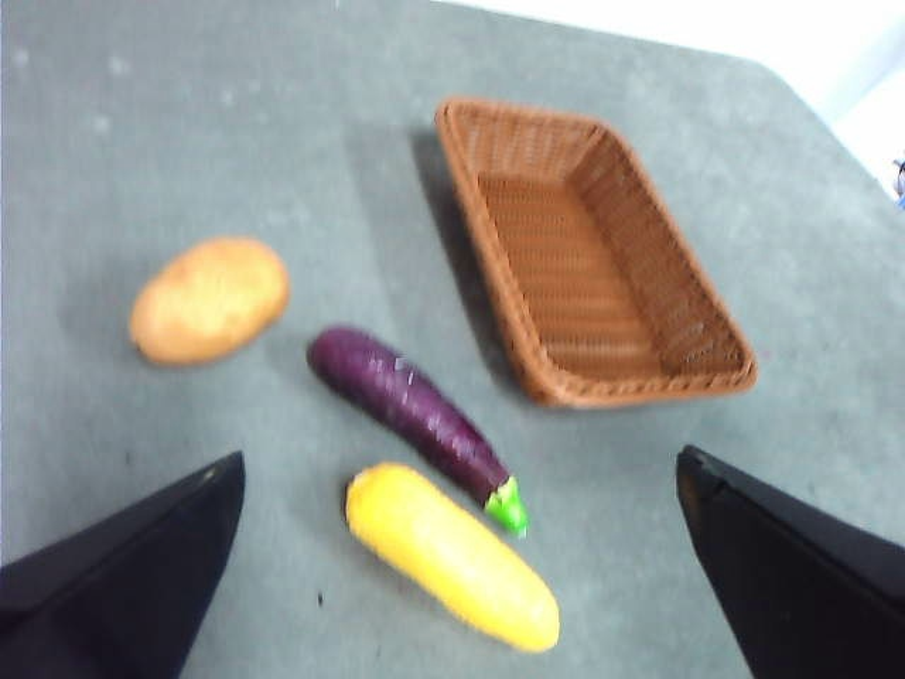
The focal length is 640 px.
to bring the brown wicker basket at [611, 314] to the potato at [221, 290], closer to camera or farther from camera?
Closer.

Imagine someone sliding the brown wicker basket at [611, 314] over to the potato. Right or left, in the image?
Left.

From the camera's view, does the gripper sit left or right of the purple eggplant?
Right.

